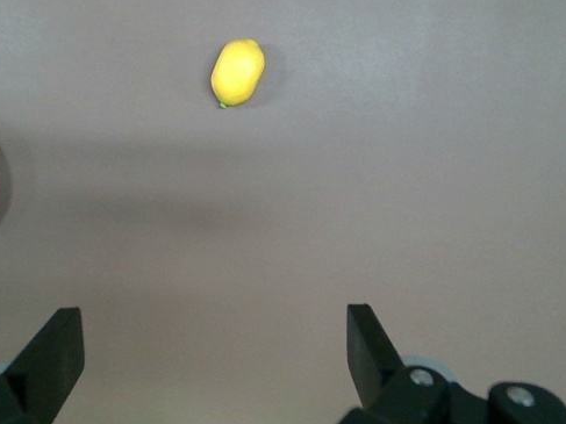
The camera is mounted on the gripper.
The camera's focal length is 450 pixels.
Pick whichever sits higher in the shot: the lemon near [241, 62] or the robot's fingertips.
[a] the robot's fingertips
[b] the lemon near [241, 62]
b

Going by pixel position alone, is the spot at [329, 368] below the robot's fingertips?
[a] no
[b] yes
b

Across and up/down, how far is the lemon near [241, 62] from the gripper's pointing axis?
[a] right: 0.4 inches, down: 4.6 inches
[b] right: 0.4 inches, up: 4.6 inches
b

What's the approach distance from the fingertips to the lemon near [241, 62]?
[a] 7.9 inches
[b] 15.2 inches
b

